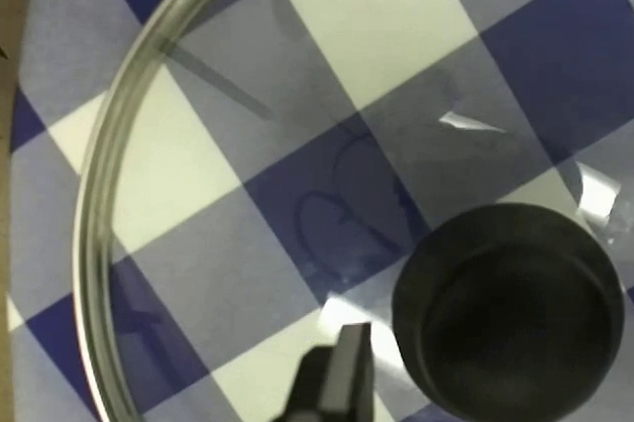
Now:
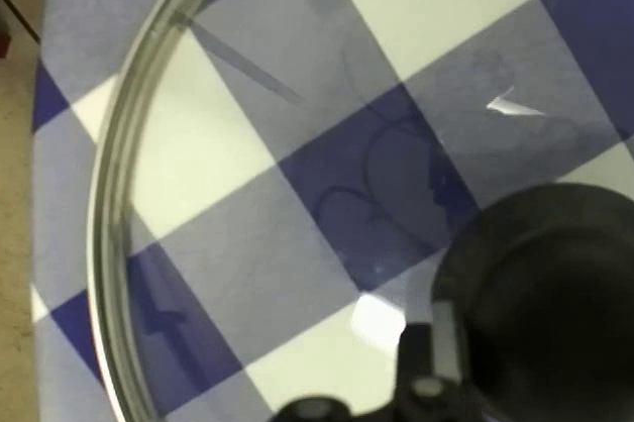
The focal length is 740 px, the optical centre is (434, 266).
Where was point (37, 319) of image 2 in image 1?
[13, 327]
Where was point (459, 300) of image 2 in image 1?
[414, 308]
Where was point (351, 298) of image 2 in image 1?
[313, 307]
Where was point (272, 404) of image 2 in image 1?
[239, 403]
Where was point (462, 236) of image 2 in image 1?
[414, 252]
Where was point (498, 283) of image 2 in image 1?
[444, 295]
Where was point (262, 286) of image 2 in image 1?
[230, 295]
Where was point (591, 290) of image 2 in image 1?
[525, 301]
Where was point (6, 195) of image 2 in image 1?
out of view
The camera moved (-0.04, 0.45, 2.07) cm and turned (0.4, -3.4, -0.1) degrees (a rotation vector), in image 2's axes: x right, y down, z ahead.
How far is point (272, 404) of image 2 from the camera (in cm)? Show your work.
In image 1: (239, 403)
Lens distortion: small
Without the rotation = (239, 403) rotated by (-0.4, 3.4, 0.1) degrees = (285, 406)
Shift in x = 285 − 272 = 13 px
Pixels from centre = 285 − 434 = -149 px
Depth = (focal length × move right − pixels from centre × move ahead) / shift = (740 × (-0.04) − (-149) × 2.07) / 13 = (-29.6 − (-308.43)) / 13 = 278.83 / 13 = 21.4 cm
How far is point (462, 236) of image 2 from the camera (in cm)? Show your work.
In image 1: (414, 252)
Lens distortion: small
Without the rotation = (414, 252) rotated by (-0.4, 3.4, 0.1) degrees = (458, 257)
Shift in y = 257 − 236 = 21 px
Pixels from centre = 257 − 266 = -9 px
Depth = (focal length × move down − pixels from centre × move ahead) / shift = (740 × 0.45 − (-9) × 2.07) / 21 = (333 − (-18.63)) / 21 = 351.63 / 21 = 16.7 cm
